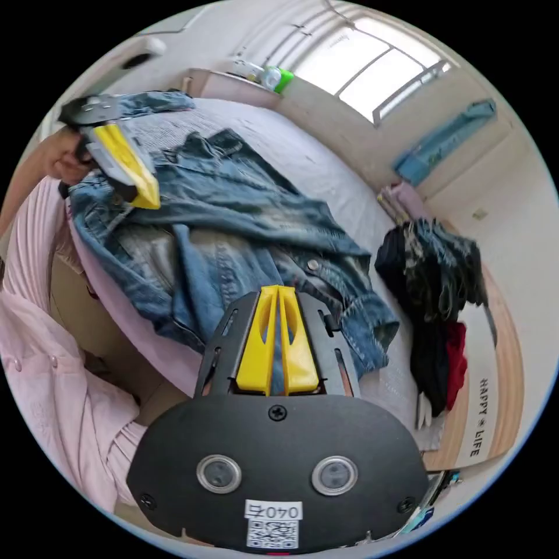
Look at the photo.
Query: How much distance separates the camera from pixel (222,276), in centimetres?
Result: 21.1 centimetres
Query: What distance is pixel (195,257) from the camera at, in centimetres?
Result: 19.1 centimetres
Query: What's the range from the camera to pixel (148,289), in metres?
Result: 0.148 metres
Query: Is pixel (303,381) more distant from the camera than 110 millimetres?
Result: No
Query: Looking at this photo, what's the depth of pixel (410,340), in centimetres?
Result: 47.1 centimetres
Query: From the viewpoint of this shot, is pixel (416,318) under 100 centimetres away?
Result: Yes
